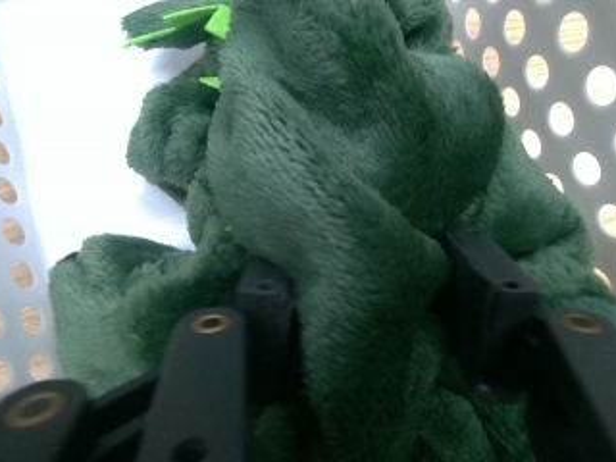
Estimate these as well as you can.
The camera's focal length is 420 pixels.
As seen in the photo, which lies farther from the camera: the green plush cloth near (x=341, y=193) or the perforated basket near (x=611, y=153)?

perforated basket

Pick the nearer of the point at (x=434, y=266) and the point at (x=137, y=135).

point at (x=434, y=266)

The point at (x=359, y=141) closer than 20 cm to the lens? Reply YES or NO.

YES

